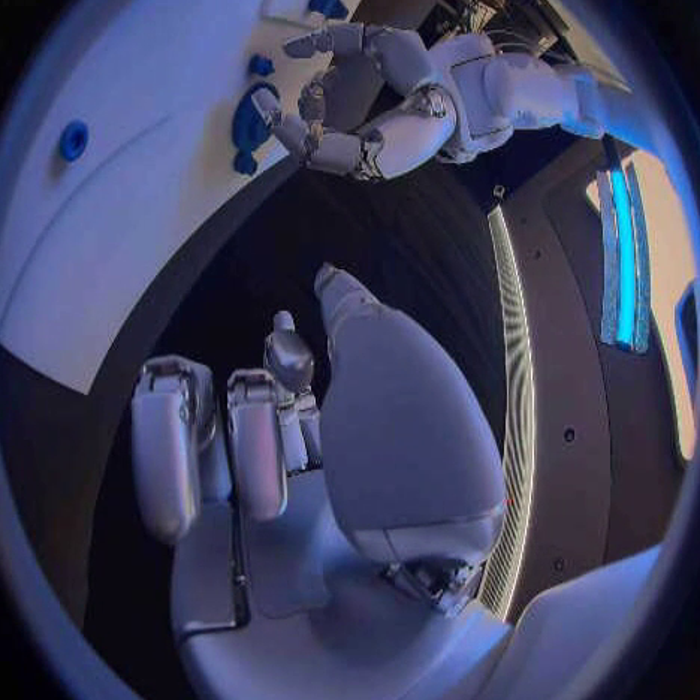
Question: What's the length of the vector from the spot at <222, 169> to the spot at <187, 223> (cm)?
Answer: Estimated: 5.4 centimeters.

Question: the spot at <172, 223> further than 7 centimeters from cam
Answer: yes

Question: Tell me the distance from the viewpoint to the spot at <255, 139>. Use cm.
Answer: The camera is 14.1 centimeters from the spot at <255, 139>.

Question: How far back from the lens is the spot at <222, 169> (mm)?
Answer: 143 millimeters from the camera.

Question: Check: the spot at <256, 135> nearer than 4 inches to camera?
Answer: no

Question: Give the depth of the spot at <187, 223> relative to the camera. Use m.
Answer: Its depth is about 0.140 meters.

